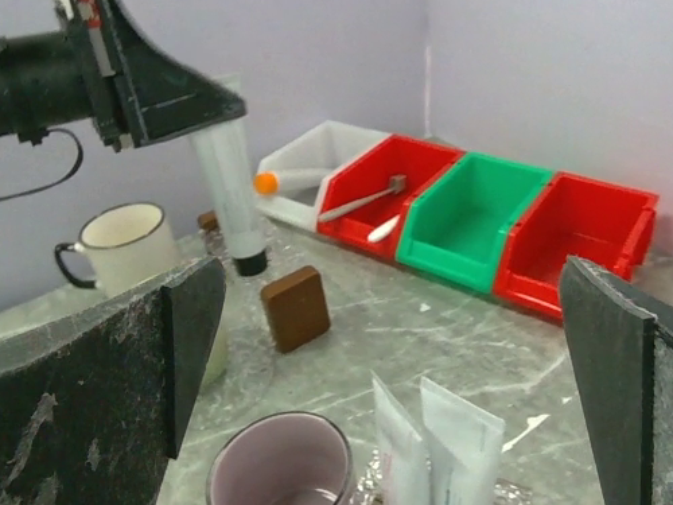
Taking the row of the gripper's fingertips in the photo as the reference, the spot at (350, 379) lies below it.
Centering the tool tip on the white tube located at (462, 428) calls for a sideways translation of 31 millimeters to the right.
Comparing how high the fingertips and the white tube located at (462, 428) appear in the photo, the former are higher.
